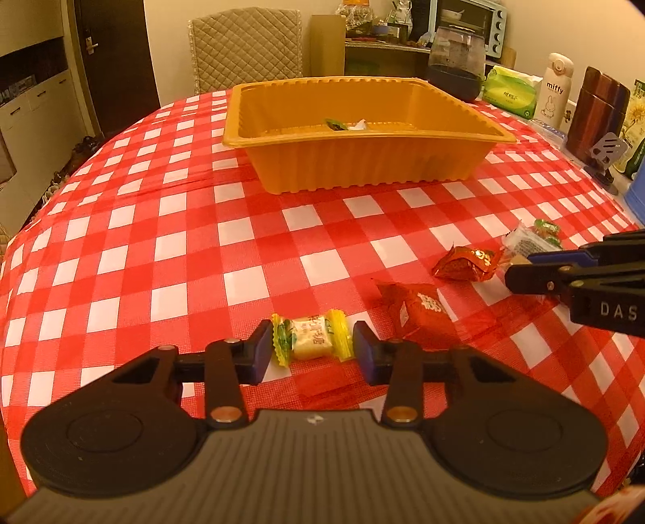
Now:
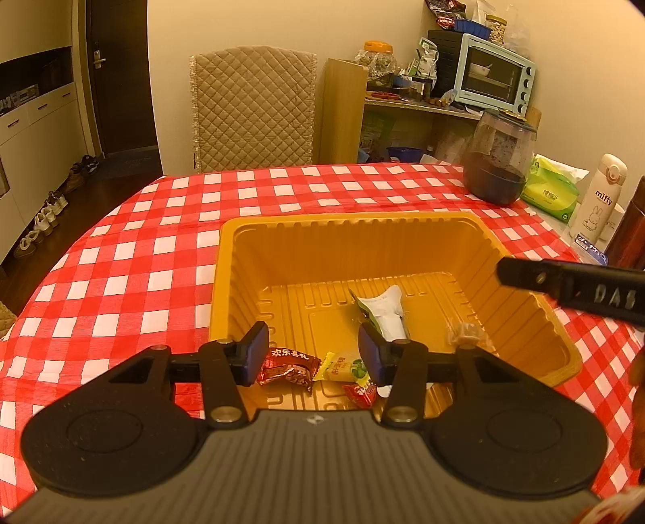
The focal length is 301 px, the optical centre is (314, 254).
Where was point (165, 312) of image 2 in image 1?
[189, 151]
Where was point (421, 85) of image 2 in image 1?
[397, 29]
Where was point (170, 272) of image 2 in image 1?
[192, 135]
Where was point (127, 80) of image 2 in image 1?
[121, 61]
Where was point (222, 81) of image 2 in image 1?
[217, 39]
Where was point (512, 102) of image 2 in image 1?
[487, 43]
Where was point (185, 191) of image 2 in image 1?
[197, 102]
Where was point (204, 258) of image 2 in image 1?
[218, 126]
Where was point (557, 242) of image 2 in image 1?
[515, 122]
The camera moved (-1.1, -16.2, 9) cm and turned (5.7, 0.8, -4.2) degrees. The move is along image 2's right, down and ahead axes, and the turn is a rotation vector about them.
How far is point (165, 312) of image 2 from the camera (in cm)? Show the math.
In image 1: (189, 151)
Lens distortion: too large to triangulate
Depth ≈ 25.9 cm
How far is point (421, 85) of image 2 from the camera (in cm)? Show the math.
In image 1: (397, 29)
Lens distortion: too large to triangulate
Depth ≈ 92.5 cm
